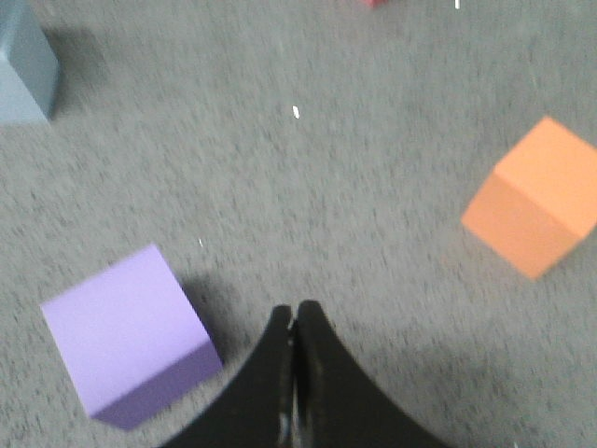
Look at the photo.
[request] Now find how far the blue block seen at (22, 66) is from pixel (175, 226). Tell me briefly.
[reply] My estimate is 15.5 cm.
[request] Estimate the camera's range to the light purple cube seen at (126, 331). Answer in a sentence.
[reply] The light purple cube seen at (126, 331) sits about 22.1 cm away.
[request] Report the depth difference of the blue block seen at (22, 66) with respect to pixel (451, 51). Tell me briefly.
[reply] -8.8 cm, approximately.
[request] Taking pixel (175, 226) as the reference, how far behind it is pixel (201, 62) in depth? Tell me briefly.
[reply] It's 7.7 cm deeper.
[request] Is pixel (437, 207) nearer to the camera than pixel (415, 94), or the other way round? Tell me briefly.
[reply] pixel (437, 207)
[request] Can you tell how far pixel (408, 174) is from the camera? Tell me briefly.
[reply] About 34.5 cm from the camera.
